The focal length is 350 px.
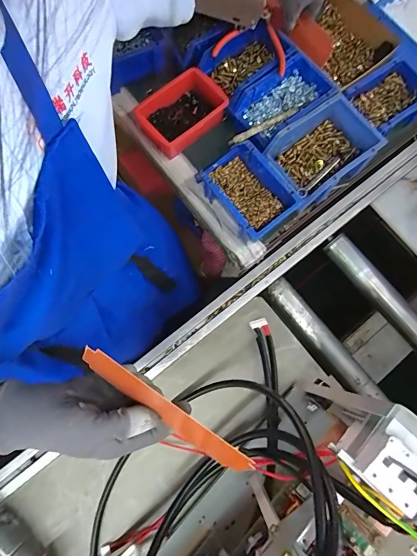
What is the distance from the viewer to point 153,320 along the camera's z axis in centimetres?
61.7

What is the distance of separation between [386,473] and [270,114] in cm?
57.9

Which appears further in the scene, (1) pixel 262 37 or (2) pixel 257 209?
(1) pixel 262 37

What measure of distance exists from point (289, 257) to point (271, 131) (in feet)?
0.747

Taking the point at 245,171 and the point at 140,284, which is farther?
the point at 245,171

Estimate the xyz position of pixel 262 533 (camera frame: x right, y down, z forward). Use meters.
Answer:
(0.062, 0.290, 0.400)

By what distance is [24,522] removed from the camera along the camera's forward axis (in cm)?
52.6

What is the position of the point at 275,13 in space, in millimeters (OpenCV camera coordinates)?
(119, -467, 623)

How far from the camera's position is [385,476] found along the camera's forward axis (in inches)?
12.11

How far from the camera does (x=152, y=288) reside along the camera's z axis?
0.562 metres

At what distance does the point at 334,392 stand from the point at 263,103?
20.57 inches

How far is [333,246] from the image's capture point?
67.2 centimetres

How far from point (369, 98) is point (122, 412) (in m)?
0.677

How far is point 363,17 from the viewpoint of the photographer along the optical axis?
27.16 inches

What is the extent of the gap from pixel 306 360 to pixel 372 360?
1.072ft

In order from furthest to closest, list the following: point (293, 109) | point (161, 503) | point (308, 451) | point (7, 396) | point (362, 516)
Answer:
point (293, 109)
point (161, 503)
point (362, 516)
point (308, 451)
point (7, 396)

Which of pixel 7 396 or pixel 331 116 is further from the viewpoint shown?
pixel 331 116

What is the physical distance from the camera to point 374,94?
2.175 ft

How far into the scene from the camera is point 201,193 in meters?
0.631

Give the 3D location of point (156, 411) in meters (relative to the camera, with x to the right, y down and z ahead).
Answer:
(-0.049, 0.125, 0.329)

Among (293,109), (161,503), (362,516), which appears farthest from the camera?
(293,109)

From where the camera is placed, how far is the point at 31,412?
0.307 m

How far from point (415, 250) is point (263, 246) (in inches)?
11.69
